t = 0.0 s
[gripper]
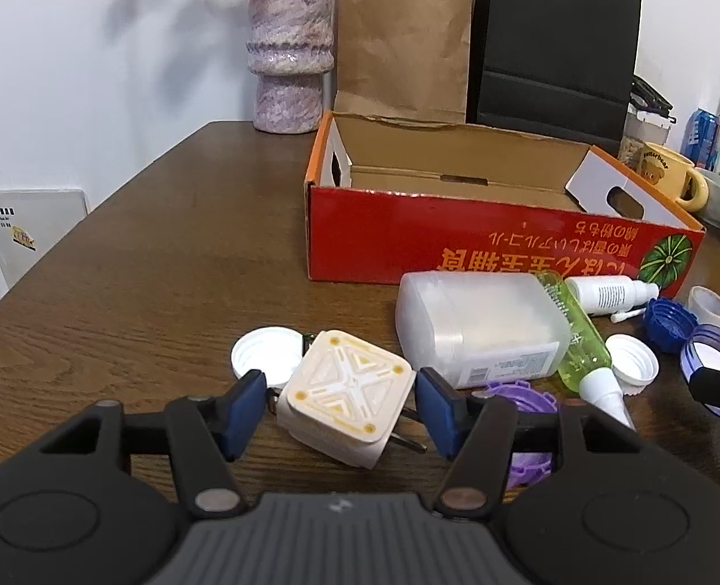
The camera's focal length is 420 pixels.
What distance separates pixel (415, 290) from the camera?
21.9 centimeters

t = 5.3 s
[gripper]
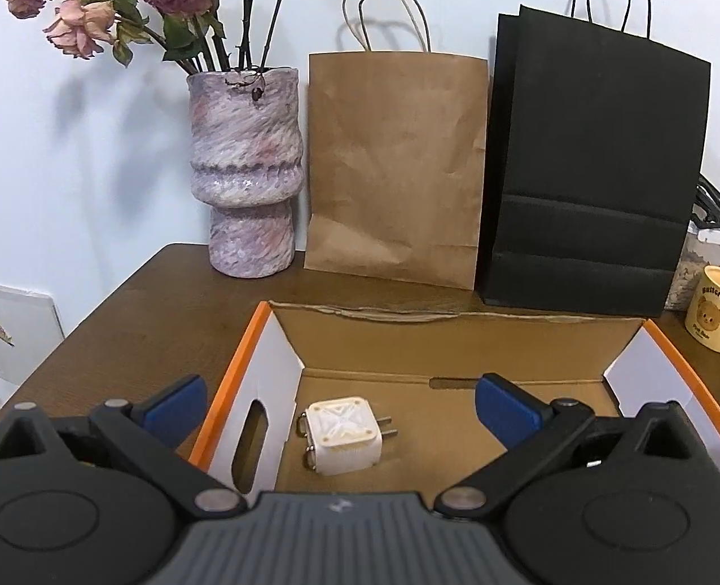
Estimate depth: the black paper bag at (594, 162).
38.3 centimeters

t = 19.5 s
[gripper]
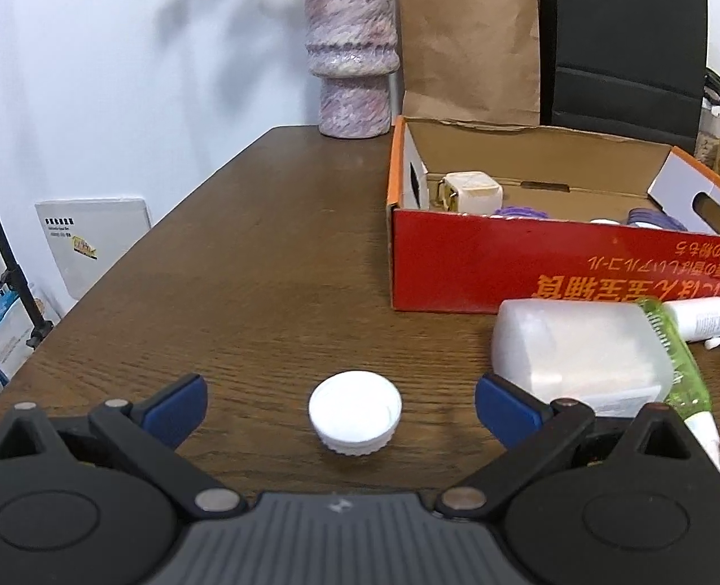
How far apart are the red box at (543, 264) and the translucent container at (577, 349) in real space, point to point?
6.9 centimeters

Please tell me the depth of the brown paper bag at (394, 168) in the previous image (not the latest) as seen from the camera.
45.7 centimeters

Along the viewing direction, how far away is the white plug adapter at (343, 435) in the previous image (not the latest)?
25.2 centimeters

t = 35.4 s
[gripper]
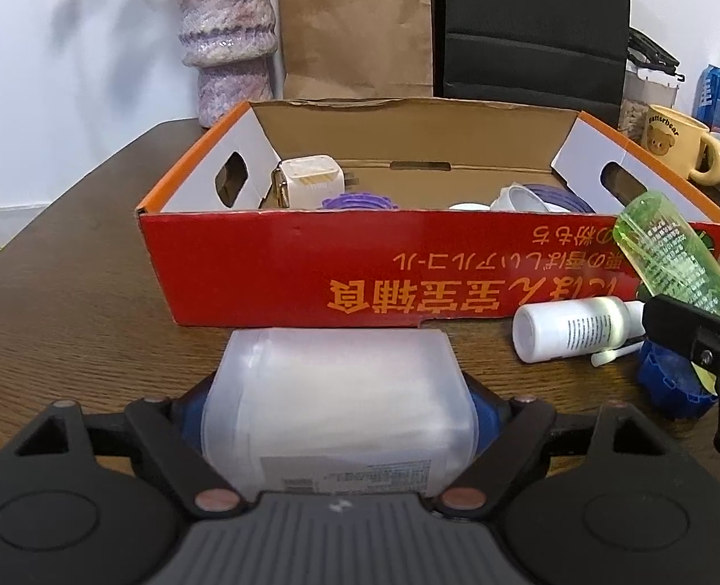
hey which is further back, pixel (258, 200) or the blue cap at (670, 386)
pixel (258, 200)

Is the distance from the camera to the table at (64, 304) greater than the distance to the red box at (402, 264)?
yes

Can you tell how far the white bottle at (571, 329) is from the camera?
18.0 centimeters

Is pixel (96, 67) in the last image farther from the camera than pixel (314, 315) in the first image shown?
yes

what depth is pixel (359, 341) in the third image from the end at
33.1 centimeters

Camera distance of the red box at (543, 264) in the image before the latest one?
22.8 centimeters

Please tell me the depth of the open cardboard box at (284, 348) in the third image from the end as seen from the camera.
31.8 centimeters

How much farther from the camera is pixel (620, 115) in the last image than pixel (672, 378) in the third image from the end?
21.8 centimeters

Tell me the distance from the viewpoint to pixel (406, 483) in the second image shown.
25.8 centimeters

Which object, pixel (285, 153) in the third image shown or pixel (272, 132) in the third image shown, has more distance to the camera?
pixel (272, 132) in the third image shown

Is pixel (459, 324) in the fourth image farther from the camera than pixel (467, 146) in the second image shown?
no

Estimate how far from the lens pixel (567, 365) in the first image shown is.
21.3 centimeters

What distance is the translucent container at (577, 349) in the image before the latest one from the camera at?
17.3 centimeters

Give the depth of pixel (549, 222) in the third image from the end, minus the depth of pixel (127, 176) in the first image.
-34.3 centimeters

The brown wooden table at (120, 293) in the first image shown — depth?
26.2 centimeters

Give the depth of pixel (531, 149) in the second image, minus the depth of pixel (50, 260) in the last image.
11.3 centimeters

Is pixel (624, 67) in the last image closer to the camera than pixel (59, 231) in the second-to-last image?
yes

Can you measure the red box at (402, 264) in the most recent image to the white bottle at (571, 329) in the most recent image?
8.7 centimeters

